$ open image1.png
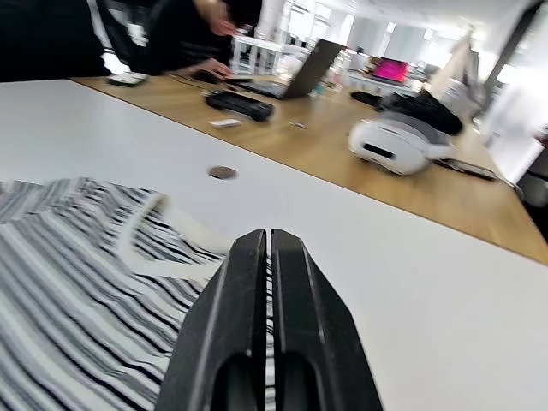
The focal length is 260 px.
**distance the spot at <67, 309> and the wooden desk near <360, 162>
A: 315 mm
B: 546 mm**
B

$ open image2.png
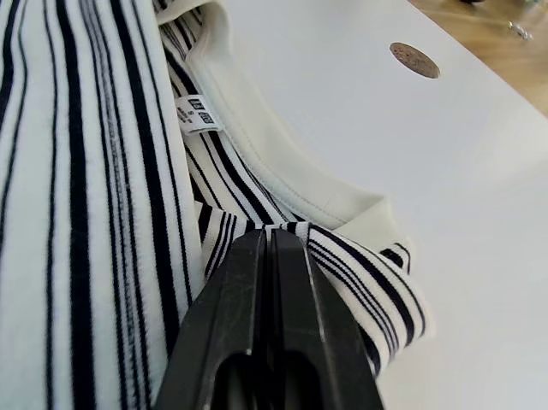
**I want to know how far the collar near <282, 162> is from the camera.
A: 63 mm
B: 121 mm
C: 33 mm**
B

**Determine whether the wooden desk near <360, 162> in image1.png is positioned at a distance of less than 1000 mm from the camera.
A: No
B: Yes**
B

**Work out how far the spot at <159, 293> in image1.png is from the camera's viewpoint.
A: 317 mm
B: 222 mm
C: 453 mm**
B

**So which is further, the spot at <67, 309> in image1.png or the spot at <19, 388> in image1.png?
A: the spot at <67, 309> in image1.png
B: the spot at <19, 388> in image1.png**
A

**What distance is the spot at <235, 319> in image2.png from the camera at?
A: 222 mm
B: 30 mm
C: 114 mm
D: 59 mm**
D

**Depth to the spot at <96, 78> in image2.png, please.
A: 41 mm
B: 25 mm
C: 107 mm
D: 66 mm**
C

